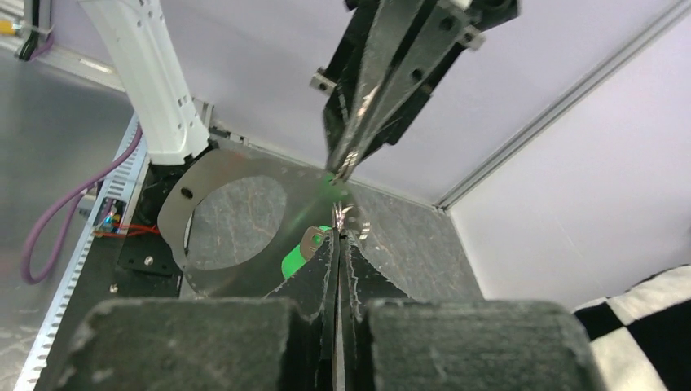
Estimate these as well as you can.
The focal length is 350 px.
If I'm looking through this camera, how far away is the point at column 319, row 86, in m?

Approximately 0.261 meters.

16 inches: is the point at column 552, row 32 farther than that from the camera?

Yes.

